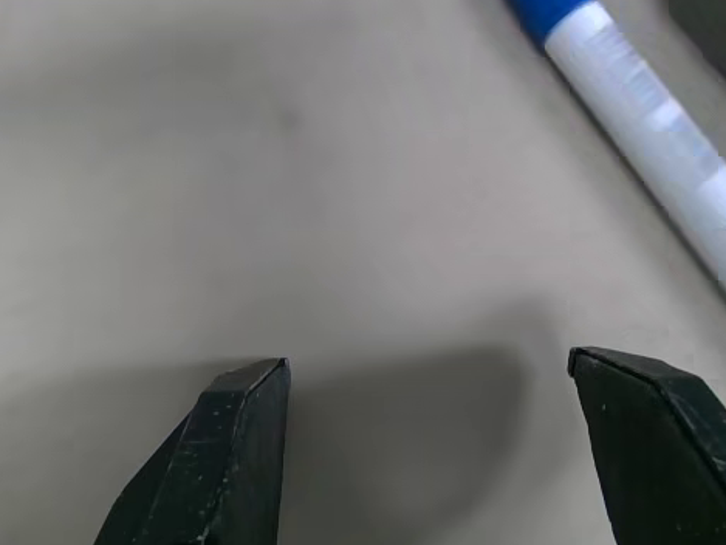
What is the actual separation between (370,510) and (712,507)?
5.2 centimetres

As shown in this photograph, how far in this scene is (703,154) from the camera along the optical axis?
0.121 metres

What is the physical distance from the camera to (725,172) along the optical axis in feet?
0.394

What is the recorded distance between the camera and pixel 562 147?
12.9cm

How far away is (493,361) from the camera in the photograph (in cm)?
11.0

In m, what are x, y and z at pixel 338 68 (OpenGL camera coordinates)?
(-0.005, 0.041, -0.126)

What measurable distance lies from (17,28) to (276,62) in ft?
0.156

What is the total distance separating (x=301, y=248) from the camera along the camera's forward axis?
112 millimetres

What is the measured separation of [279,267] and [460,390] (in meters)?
0.039

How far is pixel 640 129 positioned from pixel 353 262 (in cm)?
6.5

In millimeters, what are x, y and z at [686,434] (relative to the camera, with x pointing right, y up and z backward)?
(37, -19, -69)

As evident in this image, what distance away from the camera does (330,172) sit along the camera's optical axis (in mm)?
118

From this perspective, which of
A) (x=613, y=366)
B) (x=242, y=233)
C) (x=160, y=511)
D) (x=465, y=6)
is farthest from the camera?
(x=465, y=6)

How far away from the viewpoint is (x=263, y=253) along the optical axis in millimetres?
110

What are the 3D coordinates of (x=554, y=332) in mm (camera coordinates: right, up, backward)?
(36, -11, -115)

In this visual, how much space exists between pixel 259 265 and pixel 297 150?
2.4 centimetres

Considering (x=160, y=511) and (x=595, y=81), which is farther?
(x=595, y=81)

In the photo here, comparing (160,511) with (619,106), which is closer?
(160,511)

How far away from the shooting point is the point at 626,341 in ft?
0.385

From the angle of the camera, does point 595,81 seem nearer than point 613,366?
No

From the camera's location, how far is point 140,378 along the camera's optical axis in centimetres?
9.9

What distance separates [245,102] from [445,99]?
41mm

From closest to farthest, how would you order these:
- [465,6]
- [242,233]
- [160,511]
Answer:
1. [160,511]
2. [242,233]
3. [465,6]
